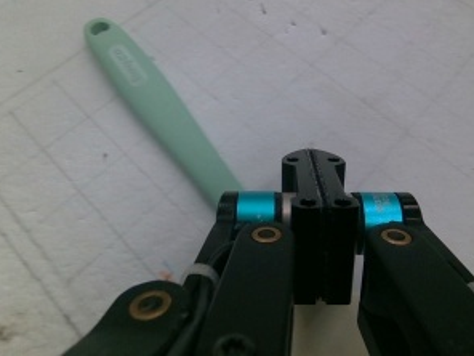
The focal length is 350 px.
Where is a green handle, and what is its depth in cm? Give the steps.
Location: (146, 90)
Opposite edges: (143, 123), (176, 96)
Size in pixels = √((176 − 143)² + (123 − 96)²) = 43 px
Actual size ≈ 1.7 cm
Depth = focal length × actual size / size in pixels = 350 × 1.7 / 43 = 13.8 cm
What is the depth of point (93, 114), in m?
0.136
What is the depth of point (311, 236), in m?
0.075
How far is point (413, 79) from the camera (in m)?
0.145
